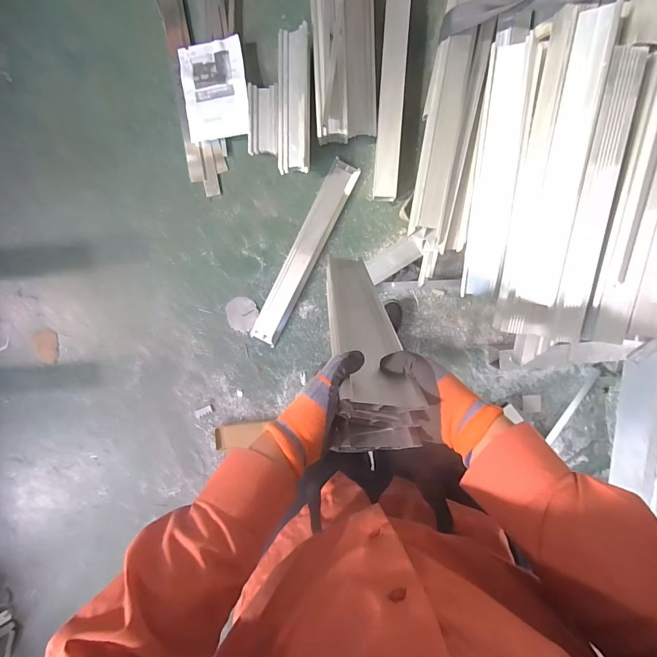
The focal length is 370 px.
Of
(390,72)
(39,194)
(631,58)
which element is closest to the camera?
(631,58)

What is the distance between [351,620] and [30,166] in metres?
1.775

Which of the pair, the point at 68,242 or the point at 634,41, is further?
the point at 68,242

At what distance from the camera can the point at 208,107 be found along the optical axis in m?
1.285

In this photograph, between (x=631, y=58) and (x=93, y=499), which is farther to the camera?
(x=93, y=499)

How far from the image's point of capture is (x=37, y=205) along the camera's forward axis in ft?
4.507

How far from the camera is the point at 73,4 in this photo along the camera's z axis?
1.308 metres

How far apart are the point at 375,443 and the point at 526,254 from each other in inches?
32.35

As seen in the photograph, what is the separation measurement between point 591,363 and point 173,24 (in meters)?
1.886

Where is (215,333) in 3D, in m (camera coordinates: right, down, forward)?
(-0.411, 0.020, 1.364)

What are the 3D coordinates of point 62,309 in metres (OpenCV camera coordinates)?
(-0.992, -0.070, 1.398)

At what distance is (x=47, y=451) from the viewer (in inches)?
57.32

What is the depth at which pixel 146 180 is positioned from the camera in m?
1.338

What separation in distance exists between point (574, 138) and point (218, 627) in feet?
3.708

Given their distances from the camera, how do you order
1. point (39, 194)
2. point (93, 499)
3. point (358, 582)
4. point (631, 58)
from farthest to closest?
point (93, 499) > point (39, 194) > point (631, 58) > point (358, 582)

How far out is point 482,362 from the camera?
1.352 meters

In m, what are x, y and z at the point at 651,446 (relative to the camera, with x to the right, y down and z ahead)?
(0.963, 0.352, 1.116)

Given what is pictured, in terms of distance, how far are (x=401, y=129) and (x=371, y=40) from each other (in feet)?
1.034

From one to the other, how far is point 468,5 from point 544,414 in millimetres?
1323

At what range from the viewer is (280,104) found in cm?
119.6

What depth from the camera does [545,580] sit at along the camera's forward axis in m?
0.327

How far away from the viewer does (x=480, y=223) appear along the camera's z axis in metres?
1.115
